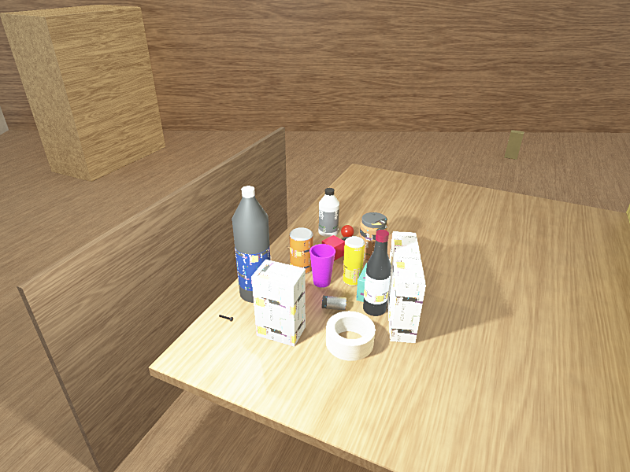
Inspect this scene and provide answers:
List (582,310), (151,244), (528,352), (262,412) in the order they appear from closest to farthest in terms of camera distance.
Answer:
(262,412) < (528,352) < (582,310) < (151,244)

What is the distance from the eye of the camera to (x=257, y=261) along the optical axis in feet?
3.585

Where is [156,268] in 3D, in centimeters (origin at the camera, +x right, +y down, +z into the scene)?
(-52.0, 10.7, 144.2)

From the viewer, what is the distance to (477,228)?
1497 mm

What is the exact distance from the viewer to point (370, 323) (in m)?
1.028

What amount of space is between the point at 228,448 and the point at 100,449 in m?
0.415

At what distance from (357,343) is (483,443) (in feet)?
1.009

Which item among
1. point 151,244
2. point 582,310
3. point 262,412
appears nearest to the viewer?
point 262,412

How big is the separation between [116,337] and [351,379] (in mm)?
793

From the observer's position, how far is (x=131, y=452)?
1.539 meters

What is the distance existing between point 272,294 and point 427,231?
0.707 meters

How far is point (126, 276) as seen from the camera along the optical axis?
132.5 cm

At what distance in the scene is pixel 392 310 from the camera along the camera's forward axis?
3.394 feet

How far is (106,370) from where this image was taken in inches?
52.74

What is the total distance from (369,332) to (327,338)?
0.317 ft

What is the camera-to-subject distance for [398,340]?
41.02 inches

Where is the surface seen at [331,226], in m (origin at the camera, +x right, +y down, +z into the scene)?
(0.052, -0.032, 1.420)

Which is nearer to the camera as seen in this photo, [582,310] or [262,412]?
[262,412]

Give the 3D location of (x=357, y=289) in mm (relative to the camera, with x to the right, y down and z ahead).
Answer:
(112, 141, 1151)

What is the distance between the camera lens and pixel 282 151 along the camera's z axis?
2070 mm

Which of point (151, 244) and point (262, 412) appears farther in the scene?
point (151, 244)

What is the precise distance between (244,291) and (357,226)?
0.515 meters
